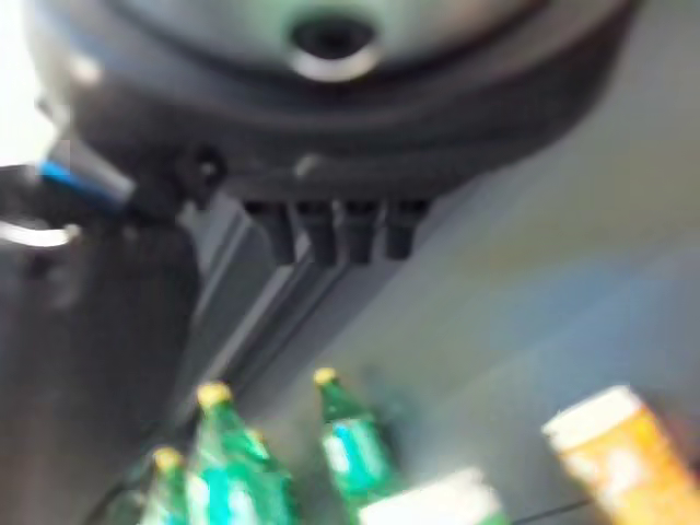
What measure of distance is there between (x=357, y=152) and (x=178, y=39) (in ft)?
0.092

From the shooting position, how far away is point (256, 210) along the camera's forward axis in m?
0.093

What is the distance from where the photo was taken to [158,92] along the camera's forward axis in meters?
0.045

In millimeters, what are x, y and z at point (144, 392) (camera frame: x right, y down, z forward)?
(-41, 24, 66)

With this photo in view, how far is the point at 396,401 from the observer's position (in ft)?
1.226

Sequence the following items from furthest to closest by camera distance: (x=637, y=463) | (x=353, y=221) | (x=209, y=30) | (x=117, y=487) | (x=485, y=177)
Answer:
1. (x=485, y=177)
2. (x=637, y=463)
3. (x=353, y=221)
4. (x=117, y=487)
5. (x=209, y=30)

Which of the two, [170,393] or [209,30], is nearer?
[209,30]

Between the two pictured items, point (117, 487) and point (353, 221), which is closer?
point (117, 487)

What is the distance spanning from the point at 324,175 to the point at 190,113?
0.023 metres

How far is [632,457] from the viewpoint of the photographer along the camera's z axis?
18.1cm

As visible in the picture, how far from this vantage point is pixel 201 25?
0.040 m

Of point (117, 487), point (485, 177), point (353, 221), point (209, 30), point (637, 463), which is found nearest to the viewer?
point (209, 30)

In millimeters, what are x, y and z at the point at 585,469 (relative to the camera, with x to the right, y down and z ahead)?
(140, 116, 194)

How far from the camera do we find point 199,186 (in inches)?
2.45

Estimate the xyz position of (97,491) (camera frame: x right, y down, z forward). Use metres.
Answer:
(-0.050, 0.044, 0.066)

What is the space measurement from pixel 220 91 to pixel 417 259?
351 mm

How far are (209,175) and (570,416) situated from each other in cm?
24.7

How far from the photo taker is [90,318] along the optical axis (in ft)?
0.172

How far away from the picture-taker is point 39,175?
0.175 ft

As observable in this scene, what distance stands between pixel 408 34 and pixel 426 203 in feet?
0.192

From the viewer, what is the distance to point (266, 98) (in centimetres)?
4.7

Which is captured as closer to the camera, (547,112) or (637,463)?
(547,112)
